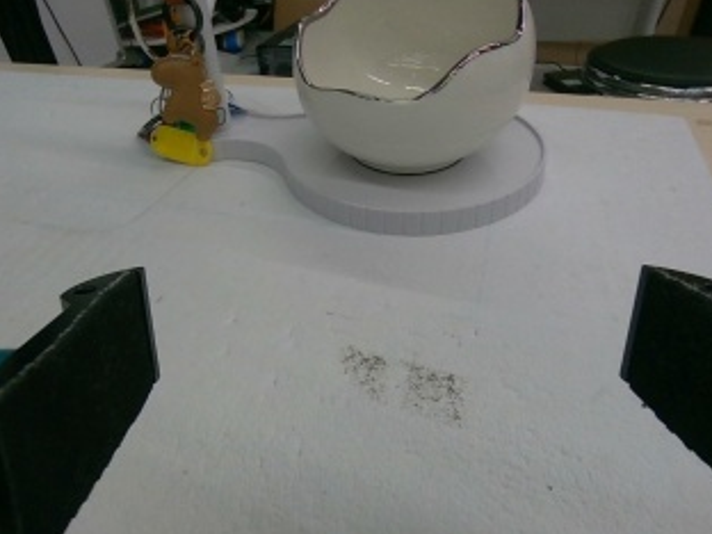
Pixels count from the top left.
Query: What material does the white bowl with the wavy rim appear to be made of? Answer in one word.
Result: Ceramic
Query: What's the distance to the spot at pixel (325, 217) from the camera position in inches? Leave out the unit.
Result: 11.3
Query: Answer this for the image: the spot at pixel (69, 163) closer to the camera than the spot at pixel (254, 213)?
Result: nope
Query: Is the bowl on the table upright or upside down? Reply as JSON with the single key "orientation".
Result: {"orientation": "upright"}
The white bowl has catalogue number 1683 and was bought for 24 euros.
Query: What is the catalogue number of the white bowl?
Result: It is 1683
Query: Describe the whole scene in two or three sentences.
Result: A white bowl with a wavy, dark metallic rim sits on a round, light grey base on a white tabletop, with a small brown figure and a yellow tag to its left. Two dark gripper fingers reach in from the left and right edges, and a patch of dark specks marks the surface between them. A cluttered room with a dark round-topped item is visible behind the table.
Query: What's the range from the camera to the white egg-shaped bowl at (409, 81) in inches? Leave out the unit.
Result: 12.9
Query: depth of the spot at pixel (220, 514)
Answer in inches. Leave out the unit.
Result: 6.3
